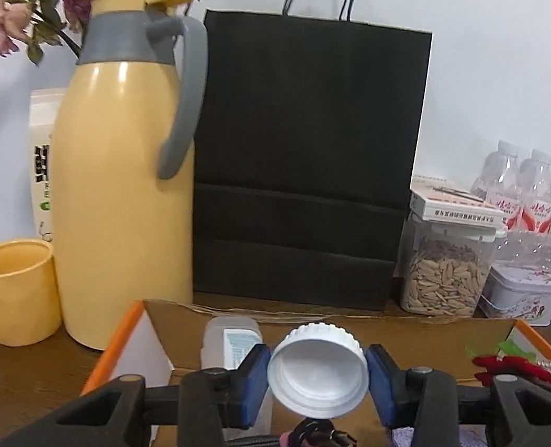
The open cardboard box at (418, 337) sits 29.7 centimetres from the camera.
Of the yellow jug at (128, 181) and the black paper bag at (312, 159), the lower depth value goes to the yellow jug.
The camera sees the white screw cap at (317, 370) at a depth of 14.0 centimetres.
Out of the white bottle at (231, 345) and the yellow mug at (10, 293), closest to the camera is the white bottle.
Comparing the spot at (517, 230) with the spot at (367, 329), the object at greater depth is the spot at (517, 230).
A straight line from the yellow mug at (10, 293) to the white bottle at (231, 345) would be 22.1 centimetres long.
The scene depth at the spot at (459, 82) is 47.8 centimetres.
